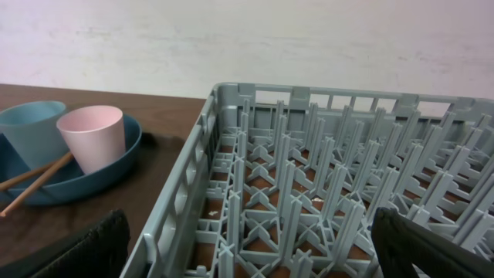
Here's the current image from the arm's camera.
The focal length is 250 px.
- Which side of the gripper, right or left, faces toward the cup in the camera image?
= left
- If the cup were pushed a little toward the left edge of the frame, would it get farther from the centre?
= yes
